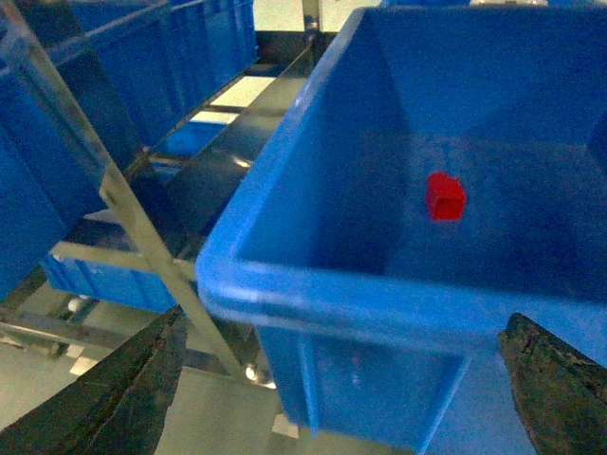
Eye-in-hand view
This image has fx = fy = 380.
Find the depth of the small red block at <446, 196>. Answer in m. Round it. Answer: 0.40 metres.
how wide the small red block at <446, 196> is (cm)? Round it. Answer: 4 centimetres.
